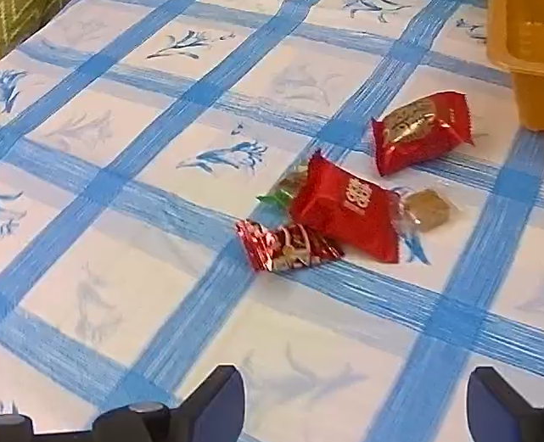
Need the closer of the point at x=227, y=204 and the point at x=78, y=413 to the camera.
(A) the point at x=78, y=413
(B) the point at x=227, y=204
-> (A)
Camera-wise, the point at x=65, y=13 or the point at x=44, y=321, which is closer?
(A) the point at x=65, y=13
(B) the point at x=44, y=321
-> (B)
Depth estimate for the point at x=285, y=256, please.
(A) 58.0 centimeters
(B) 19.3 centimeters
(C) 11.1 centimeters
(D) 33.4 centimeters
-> (D)
